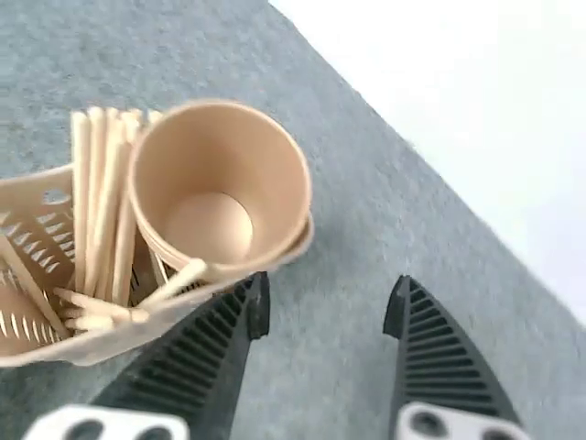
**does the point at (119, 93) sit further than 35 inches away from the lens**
No

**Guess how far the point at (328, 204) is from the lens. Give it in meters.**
~0.40 meters

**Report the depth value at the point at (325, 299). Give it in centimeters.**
~37 centimeters

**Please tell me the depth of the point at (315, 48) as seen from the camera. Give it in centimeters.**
~48 centimeters

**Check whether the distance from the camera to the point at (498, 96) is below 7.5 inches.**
No

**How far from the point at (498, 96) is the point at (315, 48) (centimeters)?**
~21 centimeters

